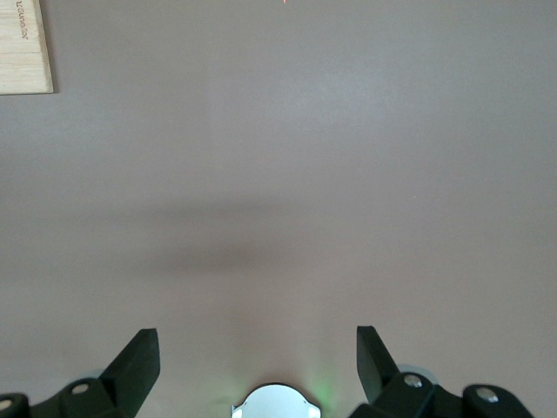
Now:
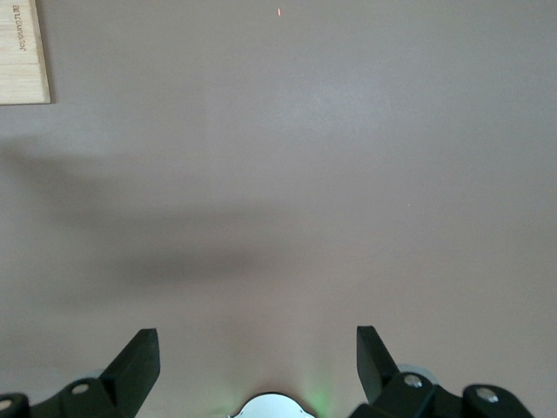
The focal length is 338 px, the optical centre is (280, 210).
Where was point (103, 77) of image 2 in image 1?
[106, 67]
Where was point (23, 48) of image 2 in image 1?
[25, 36]
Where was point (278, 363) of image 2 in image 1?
[281, 354]
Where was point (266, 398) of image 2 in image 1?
[270, 389]
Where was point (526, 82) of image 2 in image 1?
[537, 71]
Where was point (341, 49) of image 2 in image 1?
[347, 37]
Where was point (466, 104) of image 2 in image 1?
[474, 94]
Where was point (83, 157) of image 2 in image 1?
[86, 147]
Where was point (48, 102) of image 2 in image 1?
[51, 92]
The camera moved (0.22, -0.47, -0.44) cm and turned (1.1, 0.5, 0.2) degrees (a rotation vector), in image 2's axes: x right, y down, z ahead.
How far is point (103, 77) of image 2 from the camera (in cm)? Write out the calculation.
Match in image 1: (106, 67)
Lens distortion: small
With the camera's turn undone = (106, 67) rotated by (-1.1, -0.5, -0.2) degrees = (103, 75)
Parallax in y = 75 - 77 = -2 px, too small to triangulate
Depth ~ 59.0 cm
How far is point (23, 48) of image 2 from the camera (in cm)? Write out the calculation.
Match in image 1: (25, 36)
Lens distortion: small
With the camera's turn undone = (25, 36) rotated by (-1.1, -0.5, -0.2) degrees = (22, 44)
Parallax in y = 44 - 48 = -4 px, too small to triangulate
Depth ~ 56.8 cm
